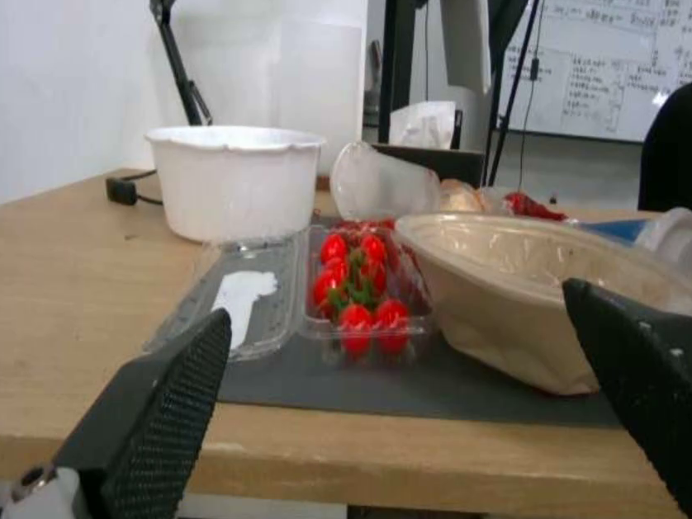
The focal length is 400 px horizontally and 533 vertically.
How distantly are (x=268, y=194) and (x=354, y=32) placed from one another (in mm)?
367

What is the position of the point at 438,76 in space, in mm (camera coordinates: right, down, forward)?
(585, -863, 2522)

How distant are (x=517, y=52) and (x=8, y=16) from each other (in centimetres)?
232.3

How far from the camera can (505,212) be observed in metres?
0.470

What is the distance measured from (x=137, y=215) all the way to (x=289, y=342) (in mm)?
383

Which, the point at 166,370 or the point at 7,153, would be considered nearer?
the point at 166,370

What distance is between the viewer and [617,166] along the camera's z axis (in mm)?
2770

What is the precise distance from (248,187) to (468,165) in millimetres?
420

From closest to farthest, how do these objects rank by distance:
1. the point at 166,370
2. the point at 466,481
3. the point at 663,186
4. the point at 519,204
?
the point at 166,370 < the point at 466,481 < the point at 519,204 < the point at 663,186

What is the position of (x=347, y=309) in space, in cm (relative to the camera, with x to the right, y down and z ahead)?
(0.2, 2.7, 27.7)

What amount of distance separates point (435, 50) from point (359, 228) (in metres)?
2.303

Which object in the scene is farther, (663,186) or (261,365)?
(663,186)

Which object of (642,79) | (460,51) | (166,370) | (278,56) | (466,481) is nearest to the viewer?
(166,370)

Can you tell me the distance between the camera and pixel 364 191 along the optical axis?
0.527 meters

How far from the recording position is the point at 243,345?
27.5 centimetres

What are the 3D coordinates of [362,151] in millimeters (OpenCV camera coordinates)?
(24, -108, 543)

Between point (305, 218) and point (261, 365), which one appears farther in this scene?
point (305, 218)

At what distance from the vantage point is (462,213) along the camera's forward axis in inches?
13.96

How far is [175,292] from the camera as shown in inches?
14.14

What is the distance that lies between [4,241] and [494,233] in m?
0.508

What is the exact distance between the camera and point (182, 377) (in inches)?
3.38

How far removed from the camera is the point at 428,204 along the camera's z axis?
1.585ft

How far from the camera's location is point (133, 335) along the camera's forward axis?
295 millimetres
